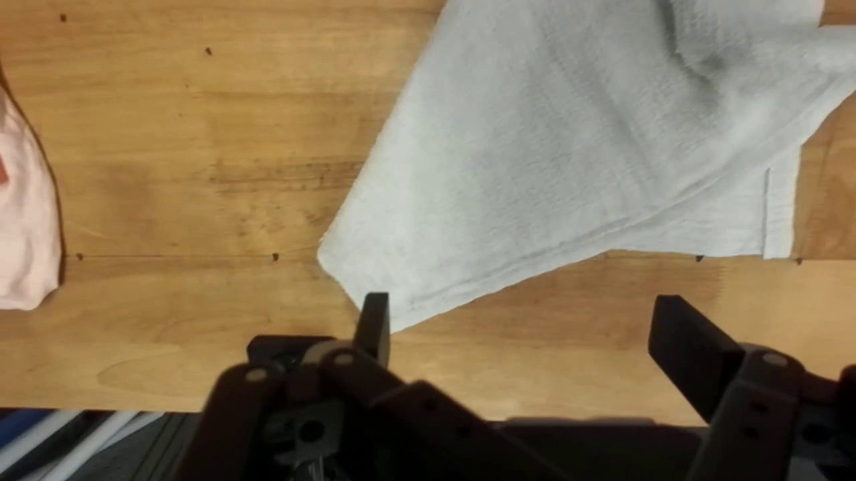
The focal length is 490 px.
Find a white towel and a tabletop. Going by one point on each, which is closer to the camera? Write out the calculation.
White towel: at (535, 160), depth ≈ 31.5 cm
Tabletop: at (166, 314), depth ≈ 38.9 cm
Comparison: 31.5 < 38.9
Answer: white towel
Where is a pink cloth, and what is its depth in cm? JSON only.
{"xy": [26, 220], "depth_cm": 34.8}
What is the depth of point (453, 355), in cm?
38.3
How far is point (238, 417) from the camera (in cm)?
9.4
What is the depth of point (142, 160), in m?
0.34
